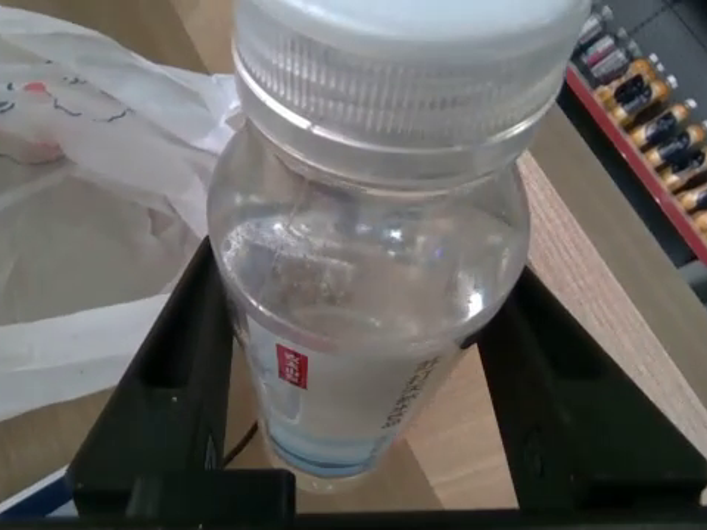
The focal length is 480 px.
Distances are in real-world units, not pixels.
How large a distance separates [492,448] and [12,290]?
33.7 centimetres

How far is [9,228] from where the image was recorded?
294 mm

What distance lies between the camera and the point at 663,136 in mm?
1530

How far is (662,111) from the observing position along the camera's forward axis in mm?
1544

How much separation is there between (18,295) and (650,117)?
1767 millimetres

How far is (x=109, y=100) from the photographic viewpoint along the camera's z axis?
31.8 centimetres

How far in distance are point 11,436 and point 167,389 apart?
23.5 centimetres

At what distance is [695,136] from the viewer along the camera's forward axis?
58.61 inches

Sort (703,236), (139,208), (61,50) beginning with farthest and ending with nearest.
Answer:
(703,236)
(139,208)
(61,50)

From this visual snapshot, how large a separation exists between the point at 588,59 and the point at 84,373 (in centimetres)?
181.0

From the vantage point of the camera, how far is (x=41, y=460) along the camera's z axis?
0.244 m

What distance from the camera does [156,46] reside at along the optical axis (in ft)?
1.376

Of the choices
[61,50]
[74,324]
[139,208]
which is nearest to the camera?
[74,324]

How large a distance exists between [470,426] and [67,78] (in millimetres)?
362

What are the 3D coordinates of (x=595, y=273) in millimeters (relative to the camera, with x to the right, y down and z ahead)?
(105, 4, 219)

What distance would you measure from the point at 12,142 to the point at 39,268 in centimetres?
9.4

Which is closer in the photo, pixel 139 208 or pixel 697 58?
pixel 139 208

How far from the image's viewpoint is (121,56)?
286mm

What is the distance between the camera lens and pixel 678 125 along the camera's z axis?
1515 mm

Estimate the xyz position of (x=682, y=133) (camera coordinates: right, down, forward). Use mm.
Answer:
(975, -394, 1514)

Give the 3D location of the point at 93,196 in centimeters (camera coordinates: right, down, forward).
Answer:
(-19.8, -5.2, 34.6)

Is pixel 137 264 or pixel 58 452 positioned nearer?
pixel 58 452

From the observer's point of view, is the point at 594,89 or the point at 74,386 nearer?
the point at 74,386
